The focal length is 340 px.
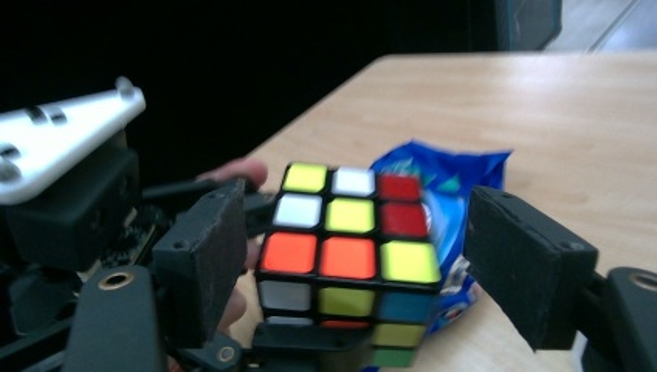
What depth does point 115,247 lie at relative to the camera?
0.13m

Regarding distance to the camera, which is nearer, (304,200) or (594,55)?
(304,200)

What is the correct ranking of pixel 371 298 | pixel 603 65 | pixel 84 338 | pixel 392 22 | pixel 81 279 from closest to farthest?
pixel 84 338 → pixel 371 298 → pixel 81 279 → pixel 603 65 → pixel 392 22

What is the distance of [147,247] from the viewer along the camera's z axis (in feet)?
0.45

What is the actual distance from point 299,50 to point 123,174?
1185 mm

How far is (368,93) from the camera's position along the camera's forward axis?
547 mm

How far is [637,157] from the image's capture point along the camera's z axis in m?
0.27

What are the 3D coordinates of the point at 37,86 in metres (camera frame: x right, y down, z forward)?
(-0.685, -0.237, 0.792)

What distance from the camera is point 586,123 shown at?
31.6cm

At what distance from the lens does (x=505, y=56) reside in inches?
18.64

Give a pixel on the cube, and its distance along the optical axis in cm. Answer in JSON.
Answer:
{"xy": [349, 248], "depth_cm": 10.6}

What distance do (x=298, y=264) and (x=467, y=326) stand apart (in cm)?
16.5

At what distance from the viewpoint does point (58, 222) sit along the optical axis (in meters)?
0.10

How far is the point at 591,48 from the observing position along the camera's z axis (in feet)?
5.22

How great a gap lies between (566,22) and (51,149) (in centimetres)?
246.8

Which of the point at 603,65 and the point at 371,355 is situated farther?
the point at 603,65

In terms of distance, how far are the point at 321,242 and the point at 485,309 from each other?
6.51 inches

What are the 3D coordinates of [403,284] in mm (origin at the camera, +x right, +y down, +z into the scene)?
(22, 29, 98)
